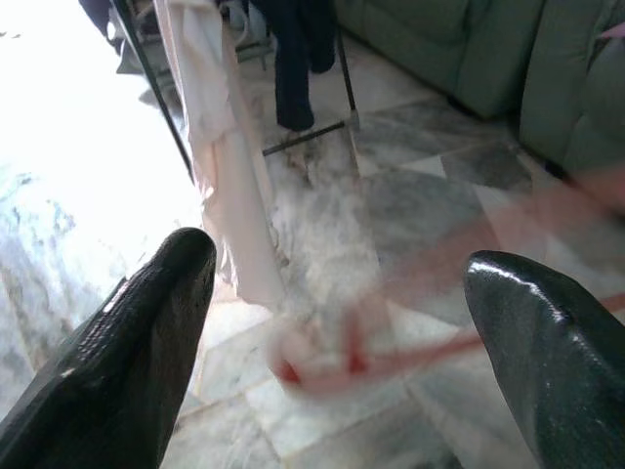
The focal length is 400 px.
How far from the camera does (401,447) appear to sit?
28.01 inches

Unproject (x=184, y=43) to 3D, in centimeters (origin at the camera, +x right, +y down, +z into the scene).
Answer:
(-15.7, -23.0, 46.4)

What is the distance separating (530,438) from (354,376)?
0.764m

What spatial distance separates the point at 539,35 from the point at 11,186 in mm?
1626

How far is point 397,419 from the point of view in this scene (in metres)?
0.740

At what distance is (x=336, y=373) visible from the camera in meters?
0.803

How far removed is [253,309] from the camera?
910mm

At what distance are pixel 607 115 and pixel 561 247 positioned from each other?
31.4 cm

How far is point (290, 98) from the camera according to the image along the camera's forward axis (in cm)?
59.5

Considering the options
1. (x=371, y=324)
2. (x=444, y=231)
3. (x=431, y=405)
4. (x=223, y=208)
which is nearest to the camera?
(x=223, y=208)

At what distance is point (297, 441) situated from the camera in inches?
28.68

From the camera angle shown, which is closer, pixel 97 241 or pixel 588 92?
pixel 588 92

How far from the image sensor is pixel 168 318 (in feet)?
0.232

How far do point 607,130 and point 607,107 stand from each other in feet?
0.181

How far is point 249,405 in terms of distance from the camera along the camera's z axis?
2.542 feet

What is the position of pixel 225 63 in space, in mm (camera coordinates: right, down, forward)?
(-115, -218, 493)

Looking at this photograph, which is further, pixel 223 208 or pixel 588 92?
pixel 588 92
